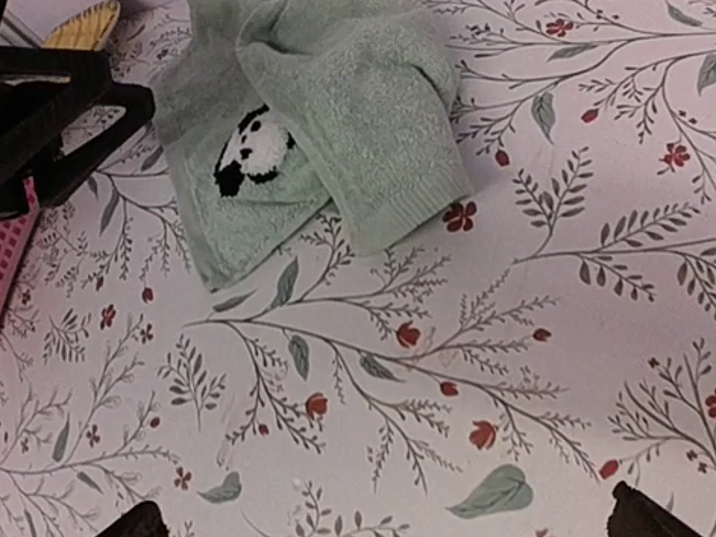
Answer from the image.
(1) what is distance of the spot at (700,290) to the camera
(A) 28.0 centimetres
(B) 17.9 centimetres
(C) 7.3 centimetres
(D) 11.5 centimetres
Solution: (B)
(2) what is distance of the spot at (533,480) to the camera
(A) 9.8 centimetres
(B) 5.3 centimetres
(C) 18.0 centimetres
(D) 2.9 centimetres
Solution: (C)
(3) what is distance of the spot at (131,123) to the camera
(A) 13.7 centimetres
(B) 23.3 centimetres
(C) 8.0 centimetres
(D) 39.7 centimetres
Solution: (B)
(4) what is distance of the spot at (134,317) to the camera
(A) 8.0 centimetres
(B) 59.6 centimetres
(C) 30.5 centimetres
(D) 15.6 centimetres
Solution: (C)
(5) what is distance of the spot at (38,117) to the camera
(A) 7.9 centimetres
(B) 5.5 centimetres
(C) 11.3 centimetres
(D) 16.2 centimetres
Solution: (D)
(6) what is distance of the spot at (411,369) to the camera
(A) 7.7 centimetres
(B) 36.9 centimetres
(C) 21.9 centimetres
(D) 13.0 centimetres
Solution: (C)
